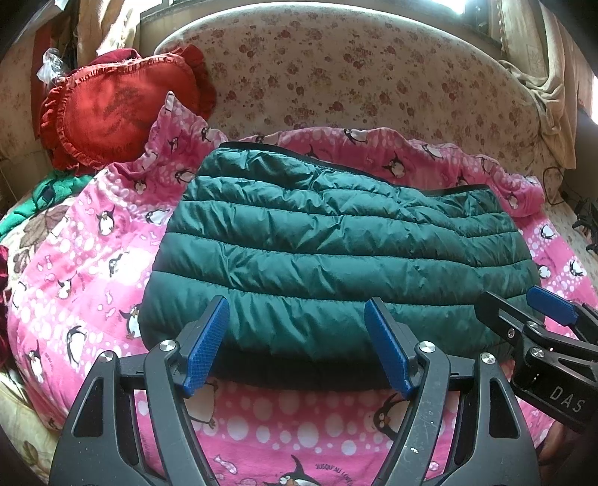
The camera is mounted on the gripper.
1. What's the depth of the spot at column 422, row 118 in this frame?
41.7 cm
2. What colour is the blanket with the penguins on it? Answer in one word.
Pink
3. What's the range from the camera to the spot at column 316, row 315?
14.4 cm
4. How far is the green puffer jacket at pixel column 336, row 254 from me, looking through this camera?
17.5 cm
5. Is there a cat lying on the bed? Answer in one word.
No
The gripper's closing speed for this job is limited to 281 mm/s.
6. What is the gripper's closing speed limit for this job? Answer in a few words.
281 mm/s
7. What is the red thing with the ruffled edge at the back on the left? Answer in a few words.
A red cushion
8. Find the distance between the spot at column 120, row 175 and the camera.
34.5 cm
